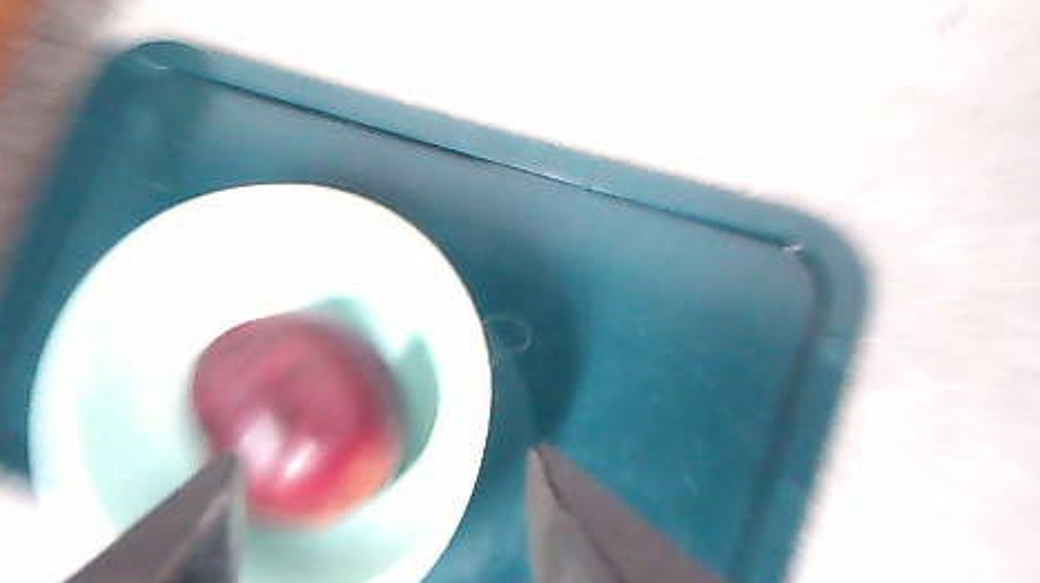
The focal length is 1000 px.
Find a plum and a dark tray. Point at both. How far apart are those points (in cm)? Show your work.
Plum: pixel (290, 392), depth ~ 25.6 cm
Dark tray: pixel (671, 319), depth ~ 29.9 cm
Offset in the image plane ~ 11.1 cm
Depth offset = 29.9 - 25.6 = 4.3 cm
Total distance = sqrt(offset in the image plane**2 + depth offset**2) = sqrt(11.1**2 + 4.3**2) = 11.9 cm
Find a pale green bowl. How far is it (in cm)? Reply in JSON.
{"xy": [237, 257], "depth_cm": 29.9}
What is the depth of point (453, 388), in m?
0.268
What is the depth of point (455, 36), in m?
0.340
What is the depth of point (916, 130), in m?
0.301
